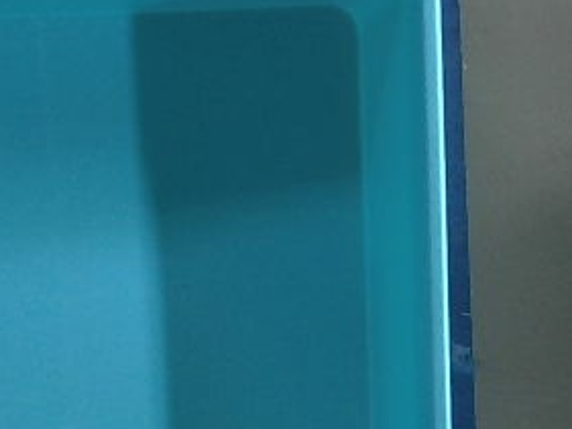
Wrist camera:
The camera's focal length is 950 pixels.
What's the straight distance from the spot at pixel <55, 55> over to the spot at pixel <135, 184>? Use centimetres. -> 5.3
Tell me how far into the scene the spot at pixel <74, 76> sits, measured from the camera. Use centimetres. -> 33.1
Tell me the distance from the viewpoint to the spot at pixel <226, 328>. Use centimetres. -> 34.1
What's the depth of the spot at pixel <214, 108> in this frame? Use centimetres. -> 33.3
